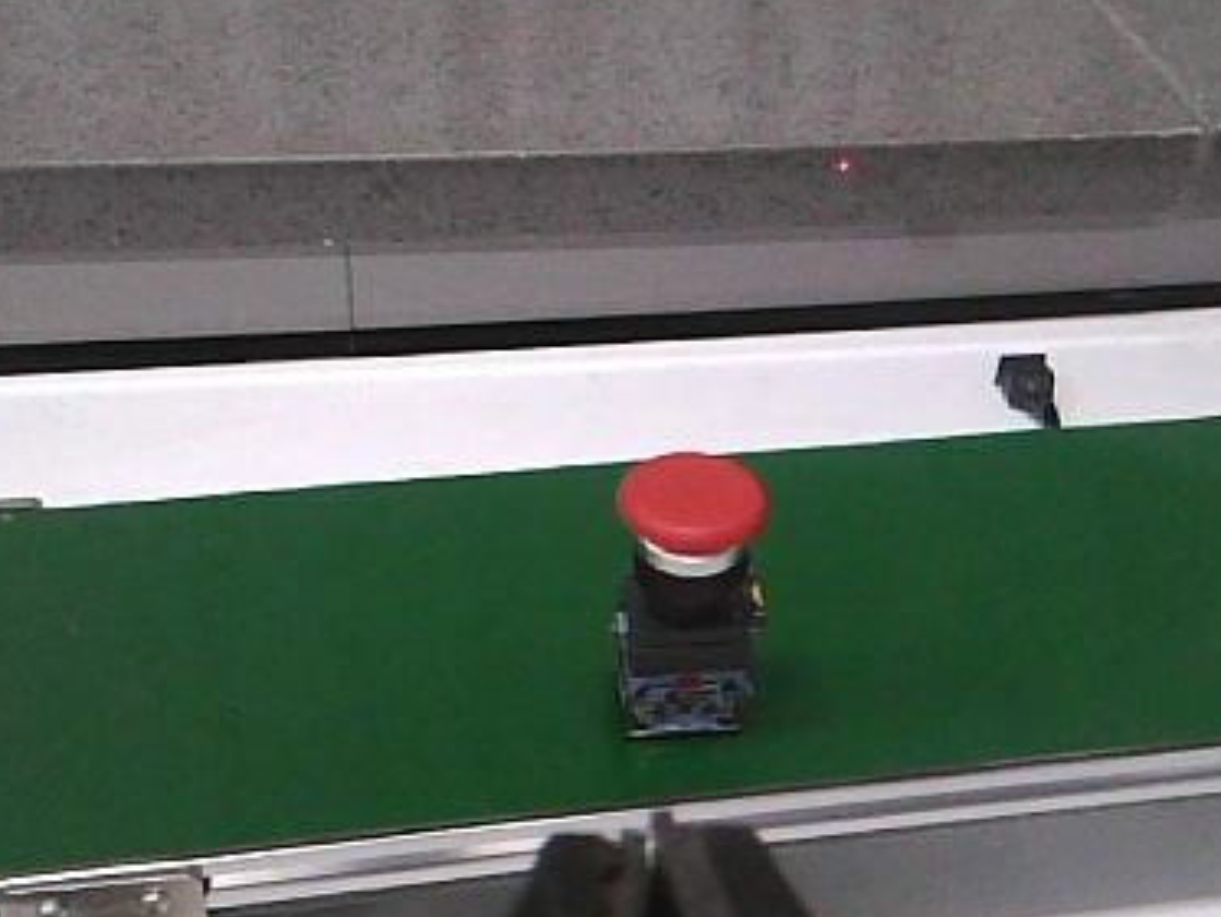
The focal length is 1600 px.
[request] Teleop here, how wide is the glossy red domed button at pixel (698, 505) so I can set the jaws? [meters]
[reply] 0.038 meters.
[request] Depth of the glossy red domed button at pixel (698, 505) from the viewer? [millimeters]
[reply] 408 millimeters.
